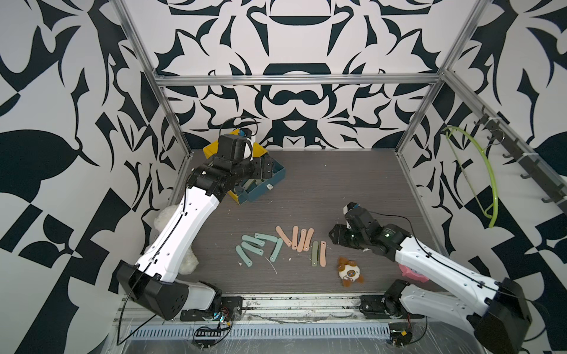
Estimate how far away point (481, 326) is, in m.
0.428
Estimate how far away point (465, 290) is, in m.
0.440
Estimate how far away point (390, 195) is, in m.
1.064
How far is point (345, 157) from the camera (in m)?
1.222
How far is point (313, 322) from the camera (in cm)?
73.1
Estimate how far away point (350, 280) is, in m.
0.786
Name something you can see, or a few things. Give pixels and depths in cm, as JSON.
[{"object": "olive folding knife vertical", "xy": [314, 261], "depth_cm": 85.3}, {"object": "mint folding knife", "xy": [249, 262], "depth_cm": 84.7}, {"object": "mint folding knife top", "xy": [273, 239], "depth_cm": 90.8}, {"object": "brown white plush puppy", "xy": [349, 272], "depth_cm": 79.9}, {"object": "mint folding knife", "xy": [276, 250], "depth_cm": 88.0}, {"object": "mint folding knife", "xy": [245, 238], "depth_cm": 90.7}]
